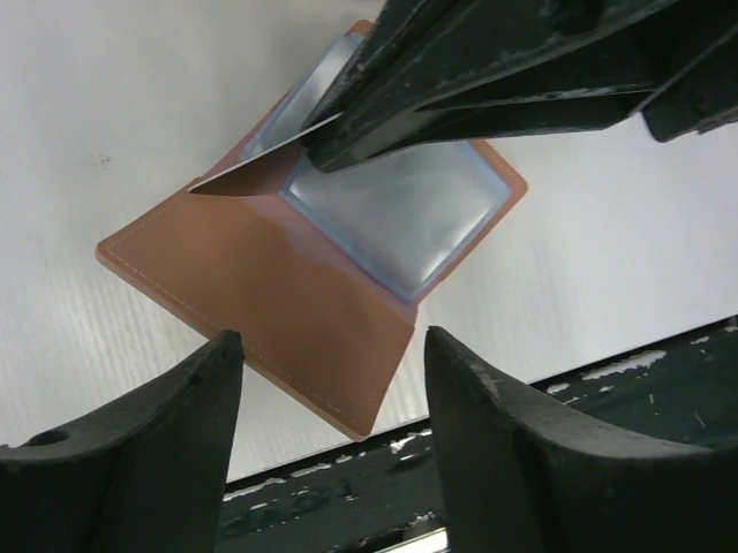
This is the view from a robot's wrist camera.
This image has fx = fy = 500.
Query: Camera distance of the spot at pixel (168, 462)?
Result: about 8.1 cm
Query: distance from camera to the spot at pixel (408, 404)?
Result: about 22.8 cm
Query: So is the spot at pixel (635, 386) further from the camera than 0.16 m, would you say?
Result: yes
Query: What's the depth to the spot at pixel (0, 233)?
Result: about 18.5 cm
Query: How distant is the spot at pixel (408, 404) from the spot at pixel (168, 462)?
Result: about 15.9 cm
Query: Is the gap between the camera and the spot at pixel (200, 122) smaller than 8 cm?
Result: no
